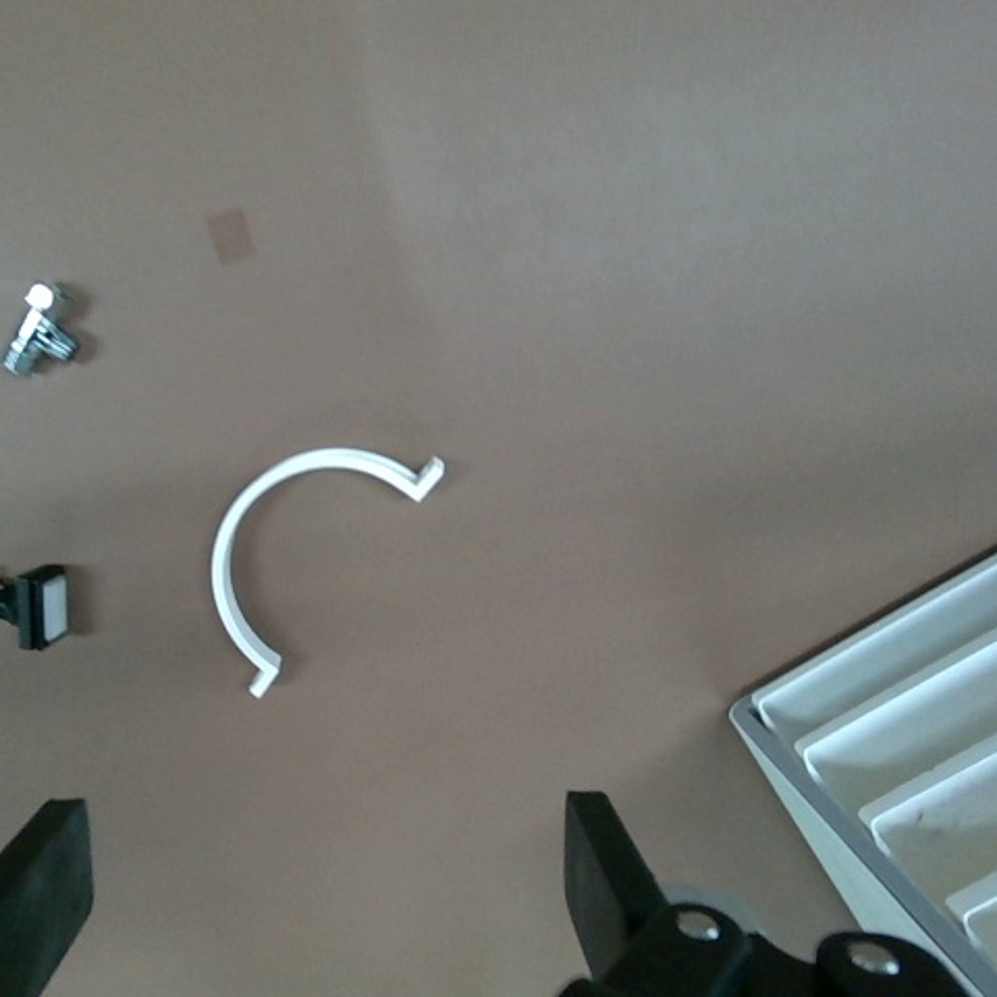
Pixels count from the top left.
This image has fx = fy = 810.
The white curved clip at column 337, row 457 has a depth from the camera of 0.51 metres.
In the gripper frame, the white curved clip at column 337, row 457's up/down displacement from the approach line is 0.06 metres up.
